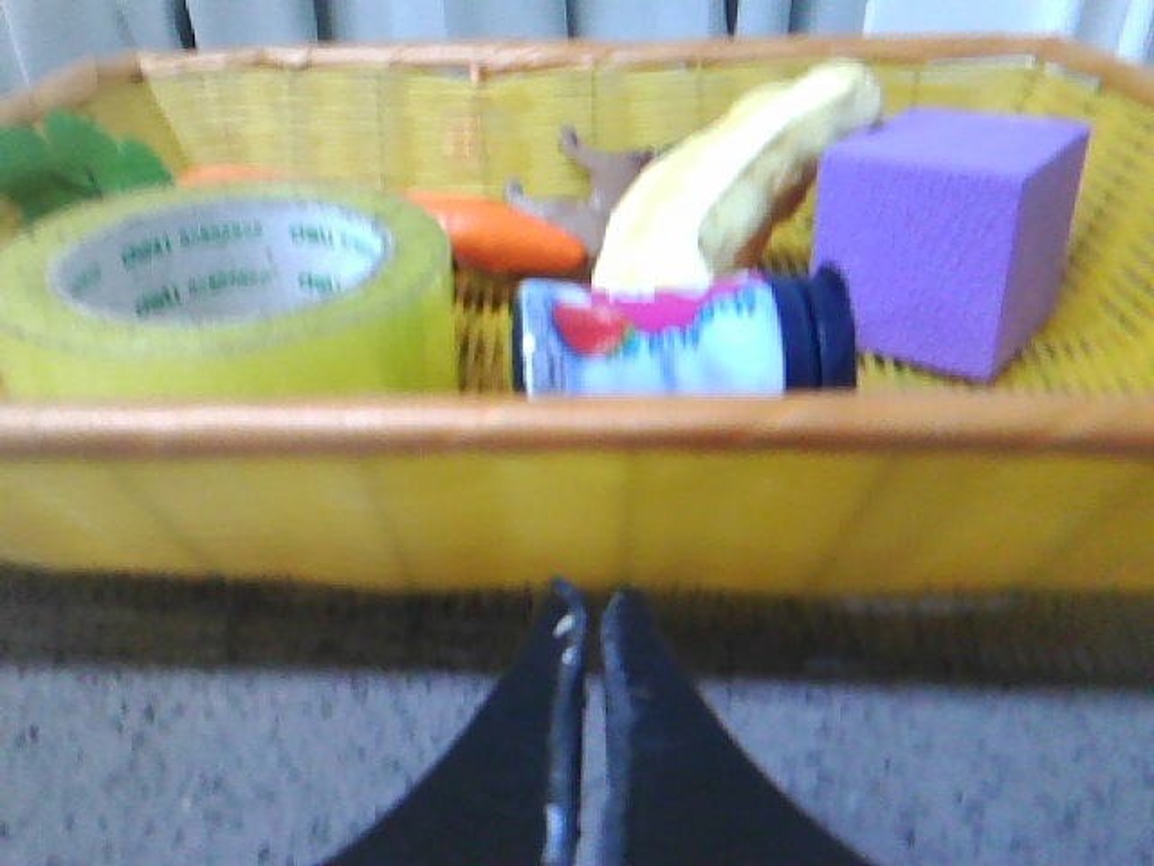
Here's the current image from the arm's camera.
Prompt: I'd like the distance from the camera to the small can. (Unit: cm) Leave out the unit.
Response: 20.3

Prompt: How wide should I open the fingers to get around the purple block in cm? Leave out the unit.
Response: 8.1

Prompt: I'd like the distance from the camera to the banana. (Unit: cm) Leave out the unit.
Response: 28.8

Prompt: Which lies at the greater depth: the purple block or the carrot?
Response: carrot

